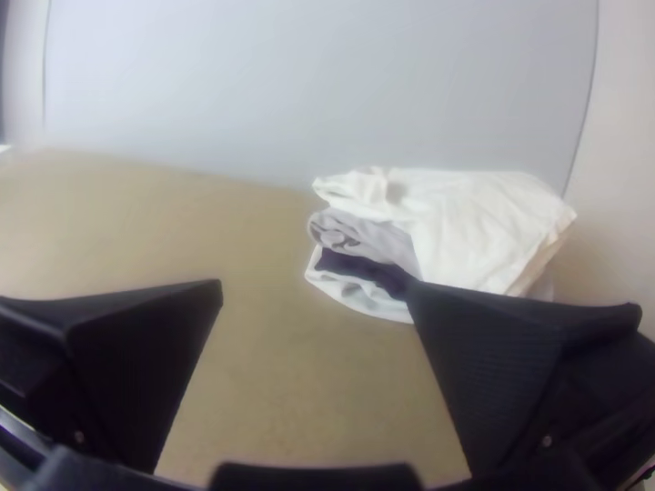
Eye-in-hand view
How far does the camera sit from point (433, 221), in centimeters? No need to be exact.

It's 29 cm away.

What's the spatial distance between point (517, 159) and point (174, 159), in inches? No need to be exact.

That's roughly 36 in.

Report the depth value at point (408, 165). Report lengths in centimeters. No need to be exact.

Roughly 70 cm.

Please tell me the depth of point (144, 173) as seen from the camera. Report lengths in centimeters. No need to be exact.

56 cm, roughly.

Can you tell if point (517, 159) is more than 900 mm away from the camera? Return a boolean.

false

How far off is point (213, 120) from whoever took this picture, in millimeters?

That's 715 mm.

